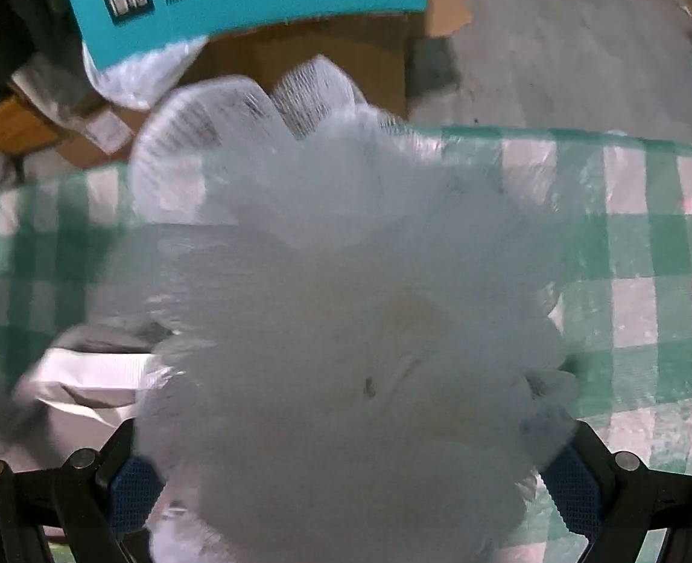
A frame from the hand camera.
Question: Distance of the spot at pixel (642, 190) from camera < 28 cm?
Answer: yep

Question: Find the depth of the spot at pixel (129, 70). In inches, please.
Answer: approximately 11.4 in

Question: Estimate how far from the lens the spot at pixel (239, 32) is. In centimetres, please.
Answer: approximately 27.9 cm

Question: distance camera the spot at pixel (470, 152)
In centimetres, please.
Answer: approximately 16.1 cm

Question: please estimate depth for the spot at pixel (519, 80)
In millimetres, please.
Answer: approximately 576 mm

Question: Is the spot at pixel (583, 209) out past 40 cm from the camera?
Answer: nope

